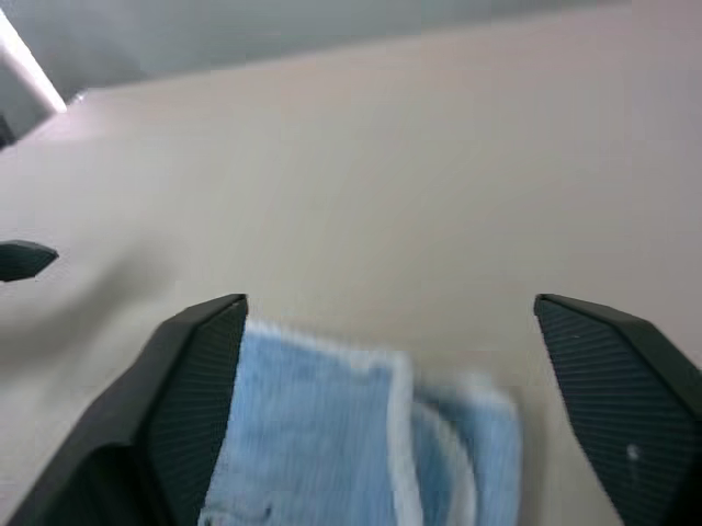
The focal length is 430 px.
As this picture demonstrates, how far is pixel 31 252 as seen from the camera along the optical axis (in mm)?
281

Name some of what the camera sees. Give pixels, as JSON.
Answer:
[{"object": "towel", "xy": [352, 437]}]

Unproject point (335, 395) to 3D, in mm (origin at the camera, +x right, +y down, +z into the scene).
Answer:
(-5, 60, 194)

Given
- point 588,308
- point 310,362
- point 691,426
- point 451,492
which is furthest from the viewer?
point 310,362

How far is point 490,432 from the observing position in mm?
159

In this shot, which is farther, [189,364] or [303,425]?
[303,425]

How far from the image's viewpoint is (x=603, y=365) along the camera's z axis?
0.08 meters

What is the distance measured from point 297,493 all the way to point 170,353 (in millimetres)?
127

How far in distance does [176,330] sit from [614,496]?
0.08m

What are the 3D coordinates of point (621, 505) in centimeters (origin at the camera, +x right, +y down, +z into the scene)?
(4.6, 4.1, 7.1)

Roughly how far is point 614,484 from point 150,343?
3.24 inches

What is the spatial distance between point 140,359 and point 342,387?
138 mm

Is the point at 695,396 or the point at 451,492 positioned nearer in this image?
the point at 695,396

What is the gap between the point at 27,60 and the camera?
2.859 feet

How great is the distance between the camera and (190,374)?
6.8cm

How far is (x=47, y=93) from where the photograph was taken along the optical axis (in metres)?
0.89

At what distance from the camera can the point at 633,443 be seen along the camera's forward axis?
6.9cm

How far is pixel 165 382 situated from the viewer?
62 mm
